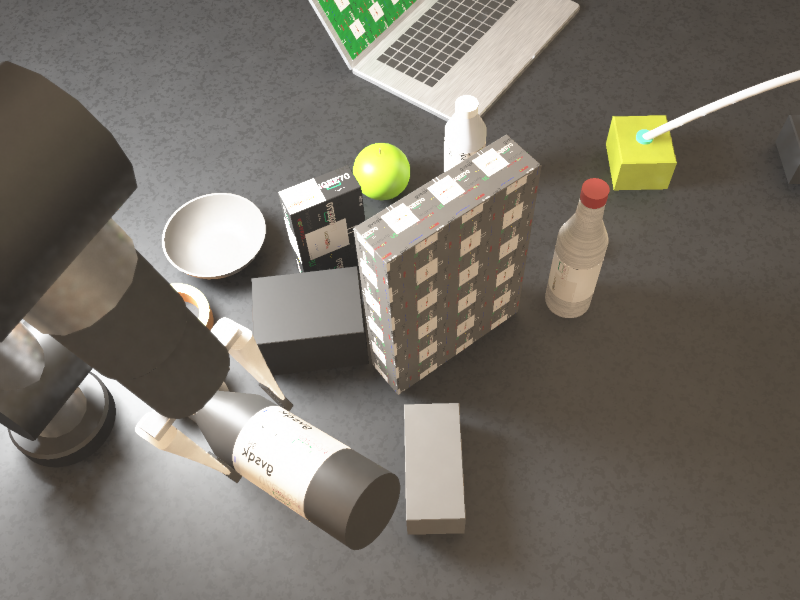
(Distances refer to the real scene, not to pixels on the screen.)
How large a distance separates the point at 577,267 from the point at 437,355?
7.96 inches

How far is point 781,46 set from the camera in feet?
4.451

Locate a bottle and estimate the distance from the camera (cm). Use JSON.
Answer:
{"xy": [301, 466], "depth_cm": 59.7}

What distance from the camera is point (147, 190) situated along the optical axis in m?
1.246

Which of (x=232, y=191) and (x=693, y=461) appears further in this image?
(x=232, y=191)

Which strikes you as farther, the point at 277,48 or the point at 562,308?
the point at 277,48

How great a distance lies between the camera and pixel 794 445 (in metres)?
1.002

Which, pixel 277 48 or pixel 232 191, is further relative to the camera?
pixel 277 48

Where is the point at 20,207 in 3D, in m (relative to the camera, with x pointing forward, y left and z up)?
(0.380, 0.172, 0.042)

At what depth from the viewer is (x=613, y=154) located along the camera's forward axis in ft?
3.969

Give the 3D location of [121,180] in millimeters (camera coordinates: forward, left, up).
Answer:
(423, 141, 60)

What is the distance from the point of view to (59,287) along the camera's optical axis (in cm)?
42.4

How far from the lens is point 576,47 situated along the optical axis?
137.3 cm

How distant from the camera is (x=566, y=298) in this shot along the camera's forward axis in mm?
1067

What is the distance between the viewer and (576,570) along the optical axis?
93.4 centimetres

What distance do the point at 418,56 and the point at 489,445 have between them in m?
0.670

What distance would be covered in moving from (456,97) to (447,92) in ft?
0.058

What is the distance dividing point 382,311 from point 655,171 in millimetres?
503
